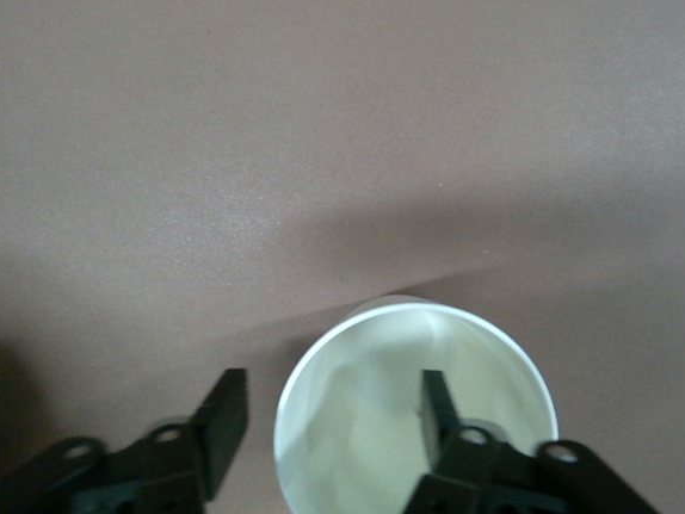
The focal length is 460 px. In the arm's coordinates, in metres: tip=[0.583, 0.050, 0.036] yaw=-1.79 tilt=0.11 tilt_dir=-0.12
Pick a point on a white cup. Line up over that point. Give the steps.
White cup: at (349, 445)
Going straight down, the gripper lands at: (339, 377)
Offset right in the image: about 0.004 m
Offset up in the image: about -0.024 m
Image right, in the arm's axes = (cos(yaw), sin(yaw)) = (cos(-1.79), sin(-1.79)) = (-0.217, -0.976)
Image up, in the arm's axes = (-sin(yaw), cos(yaw)) = (0.976, -0.217)
Move = offset right * image right + offset up * image up = 0.004 * (-0.217, -0.976) + (-0.024) * (0.976, -0.217) = (-0.024, 0.001) m
Goal = tip + move = (0.583, 0.050) + (-0.024, 0.001) = (0.559, 0.051) m
Length of the move = sqrt((-0.024)^2 + 0.001^2) = 0.024 m
Already lined up (within 0.02 m)? 0.024 >= 0.02, so no
